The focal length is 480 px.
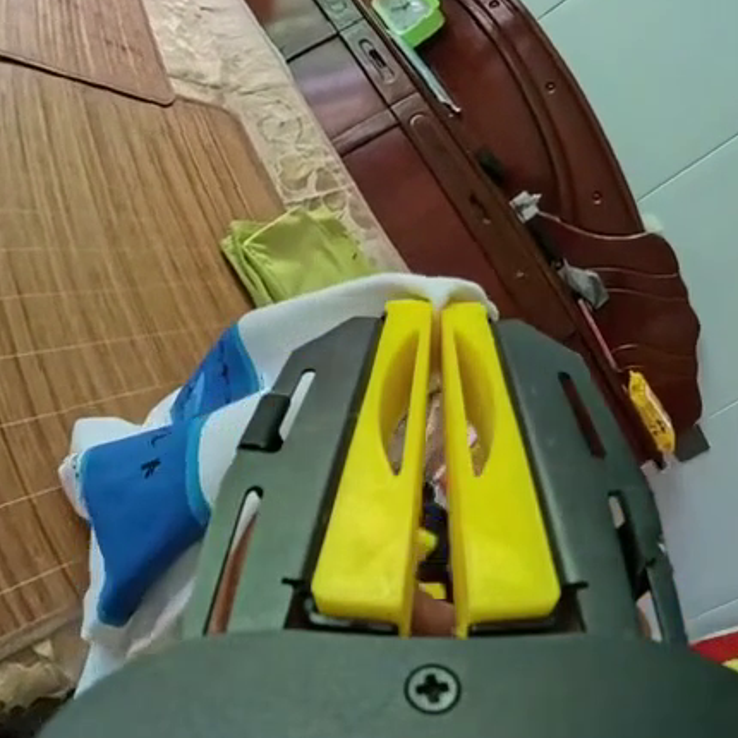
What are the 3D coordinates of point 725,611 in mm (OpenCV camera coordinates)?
(1080, 814, 1160)

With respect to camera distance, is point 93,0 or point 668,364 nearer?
point 93,0

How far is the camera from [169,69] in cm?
92.0

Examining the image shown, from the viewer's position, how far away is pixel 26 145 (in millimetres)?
558

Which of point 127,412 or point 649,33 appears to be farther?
point 649,33

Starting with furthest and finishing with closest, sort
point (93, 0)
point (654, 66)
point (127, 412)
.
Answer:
point (654, 66)
point (93, 0)
point (127, 412)

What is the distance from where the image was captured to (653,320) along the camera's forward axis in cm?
107.9

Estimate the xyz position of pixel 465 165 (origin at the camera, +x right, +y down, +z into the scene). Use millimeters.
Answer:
(232, -499, 1100)

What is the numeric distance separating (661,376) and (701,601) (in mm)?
791

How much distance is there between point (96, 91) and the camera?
0.712 m

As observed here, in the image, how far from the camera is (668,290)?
3.442ft

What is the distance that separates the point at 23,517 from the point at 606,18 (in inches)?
64.02

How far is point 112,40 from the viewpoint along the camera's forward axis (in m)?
0.797

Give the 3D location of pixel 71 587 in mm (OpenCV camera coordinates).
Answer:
(-283, 209, 390)

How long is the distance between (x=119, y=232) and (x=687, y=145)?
1318mm

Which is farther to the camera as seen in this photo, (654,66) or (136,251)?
(654,66)

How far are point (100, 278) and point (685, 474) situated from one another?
1441 millimetres

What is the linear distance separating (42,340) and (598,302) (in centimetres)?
115.2

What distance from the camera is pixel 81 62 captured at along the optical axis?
2.305 ft

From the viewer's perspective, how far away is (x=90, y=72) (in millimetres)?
712

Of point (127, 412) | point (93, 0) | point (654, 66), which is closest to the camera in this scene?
point (127, 412)

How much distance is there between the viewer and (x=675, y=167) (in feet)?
3.380

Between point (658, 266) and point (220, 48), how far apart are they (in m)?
1.302
